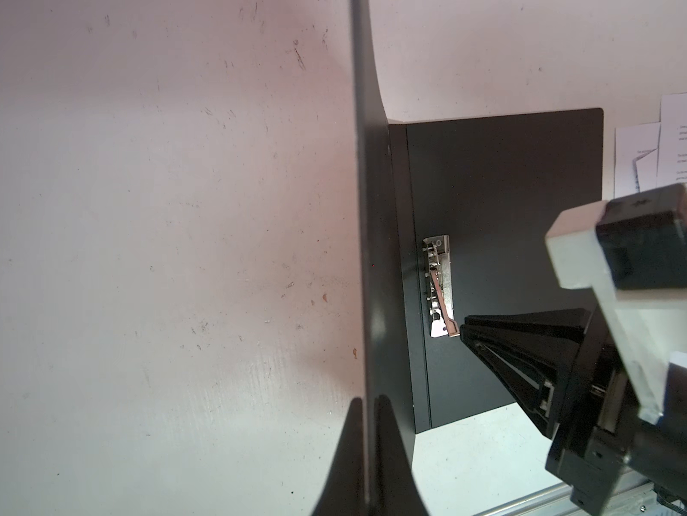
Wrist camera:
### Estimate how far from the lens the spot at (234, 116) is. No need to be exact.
24 cm.

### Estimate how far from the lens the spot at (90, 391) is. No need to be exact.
26 cm.

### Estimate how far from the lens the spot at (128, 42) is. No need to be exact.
22 cm.

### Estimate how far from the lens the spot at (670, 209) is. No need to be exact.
10 cm.

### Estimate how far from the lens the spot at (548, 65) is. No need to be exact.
28 cm.

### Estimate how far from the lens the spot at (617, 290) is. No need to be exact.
12 cm.

